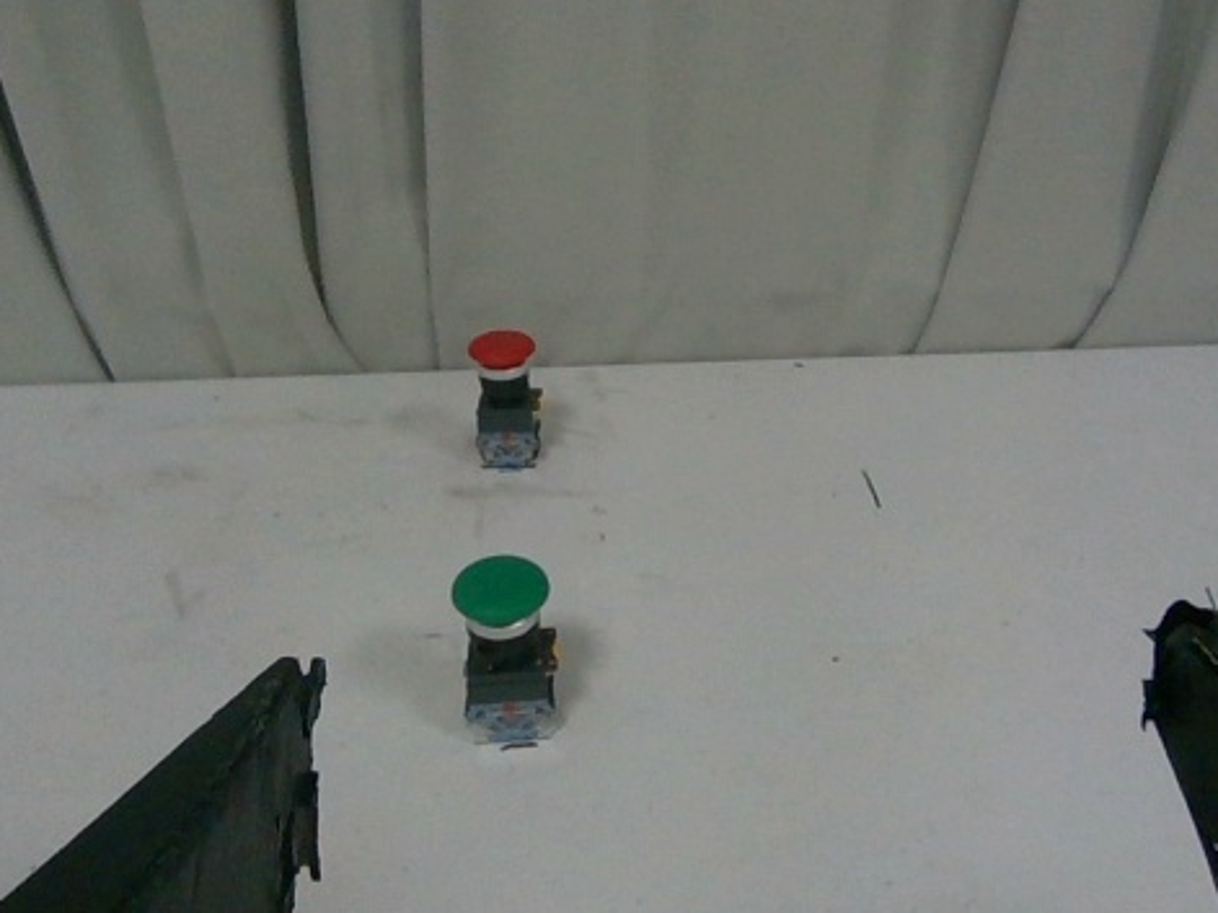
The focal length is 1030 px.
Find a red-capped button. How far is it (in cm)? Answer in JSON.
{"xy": [508, 347], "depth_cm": 58.5}
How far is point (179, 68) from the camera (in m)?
0.567
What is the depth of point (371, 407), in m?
0.677
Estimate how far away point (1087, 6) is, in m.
0.571
